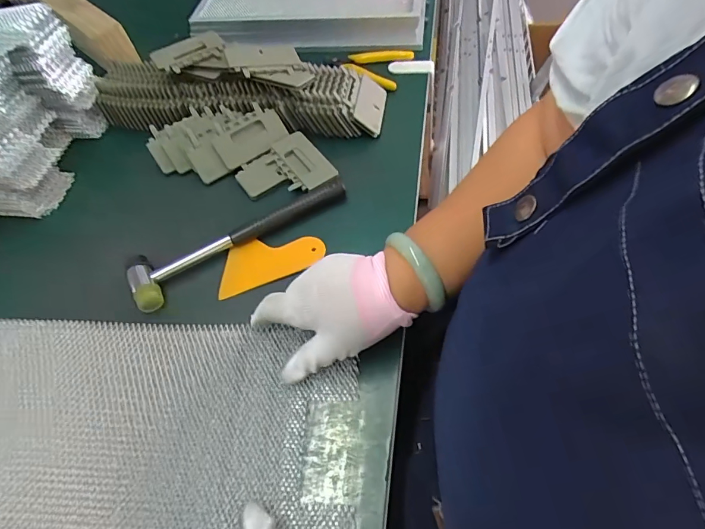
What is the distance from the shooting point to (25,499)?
309 mm

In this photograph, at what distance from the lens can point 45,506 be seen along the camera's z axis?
307 millimetres

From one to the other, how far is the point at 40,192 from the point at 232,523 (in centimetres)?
43.7

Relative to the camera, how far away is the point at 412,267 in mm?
334

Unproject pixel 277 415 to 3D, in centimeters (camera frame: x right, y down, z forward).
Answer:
(-6.1, 12.3, 35.1)

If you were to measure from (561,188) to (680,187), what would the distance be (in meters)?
0.06

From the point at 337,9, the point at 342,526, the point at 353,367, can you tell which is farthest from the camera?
the point at 337,9

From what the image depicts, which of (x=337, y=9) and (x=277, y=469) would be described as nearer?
(x=277, y=469)

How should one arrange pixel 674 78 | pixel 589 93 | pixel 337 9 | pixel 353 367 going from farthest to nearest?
pixel 337 9, pixel 353 367, pixel 589 93, pixel 674 78

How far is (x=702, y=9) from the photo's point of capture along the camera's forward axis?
17.1 centimetres

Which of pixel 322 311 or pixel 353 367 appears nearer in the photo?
pixel 322 311

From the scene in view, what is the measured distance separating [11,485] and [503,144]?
460 mm

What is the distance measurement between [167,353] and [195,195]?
208mm

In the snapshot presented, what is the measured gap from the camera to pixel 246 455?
0.34m

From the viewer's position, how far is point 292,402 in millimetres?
355

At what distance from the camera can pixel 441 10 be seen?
87.6 cm

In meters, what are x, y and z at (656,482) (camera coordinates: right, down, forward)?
(0.096, 0.069, 0.135)

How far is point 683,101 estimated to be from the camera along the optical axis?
16.2cm

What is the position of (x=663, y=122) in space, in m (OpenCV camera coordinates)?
(0.119, -0.054, 0.164)

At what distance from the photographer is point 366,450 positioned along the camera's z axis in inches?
12.96

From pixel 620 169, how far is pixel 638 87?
3.5 centimetres

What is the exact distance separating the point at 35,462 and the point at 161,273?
178 mm

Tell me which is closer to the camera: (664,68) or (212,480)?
(664,68)
